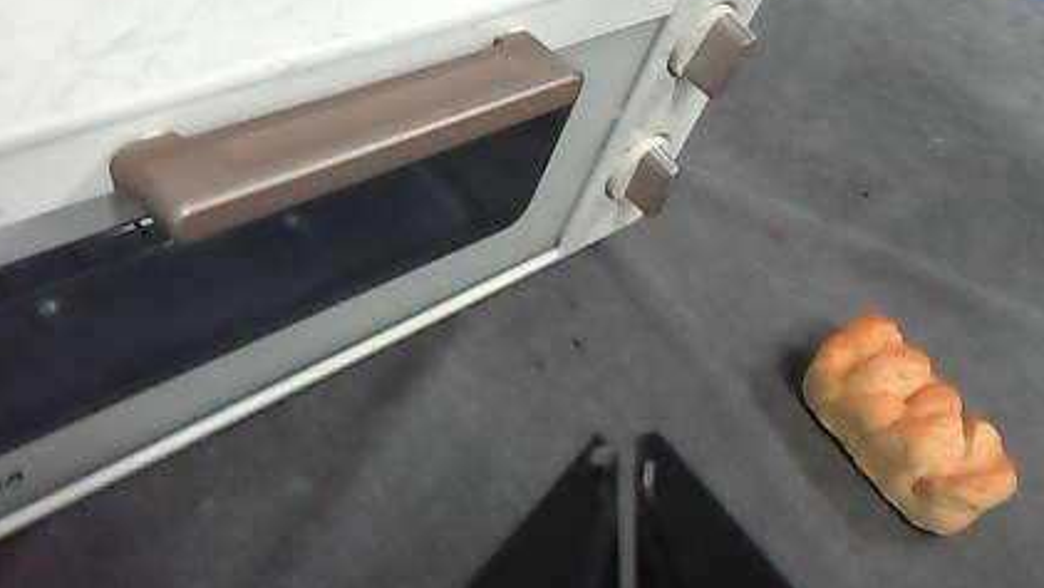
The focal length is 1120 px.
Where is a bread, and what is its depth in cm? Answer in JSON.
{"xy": [938, 460], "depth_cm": 50.1}
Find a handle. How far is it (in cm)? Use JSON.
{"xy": [204, 184], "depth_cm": 26.6}
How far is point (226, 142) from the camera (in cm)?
27.7
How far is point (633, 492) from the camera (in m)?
0.104
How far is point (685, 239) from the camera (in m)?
0.607
